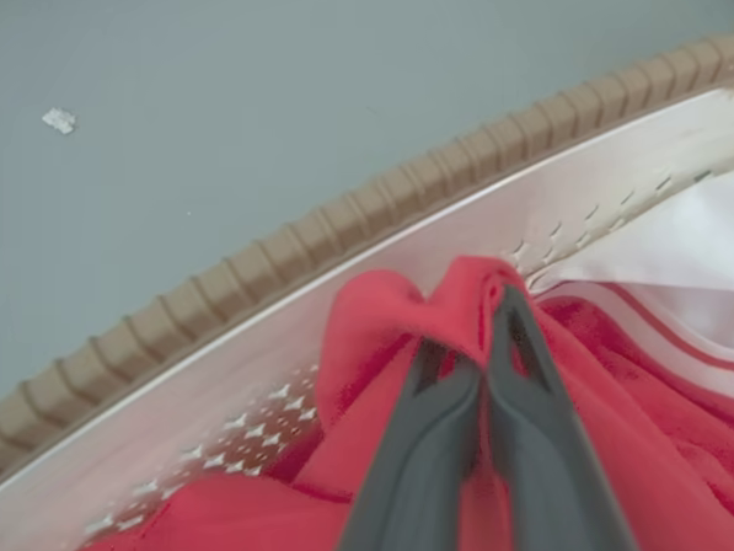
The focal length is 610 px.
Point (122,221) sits 0.286 m from the camera.
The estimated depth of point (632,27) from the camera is 0.296 m.
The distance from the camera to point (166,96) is 0.303 m.
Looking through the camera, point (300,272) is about 0.118 m away.
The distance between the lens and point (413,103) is 0.292 m.
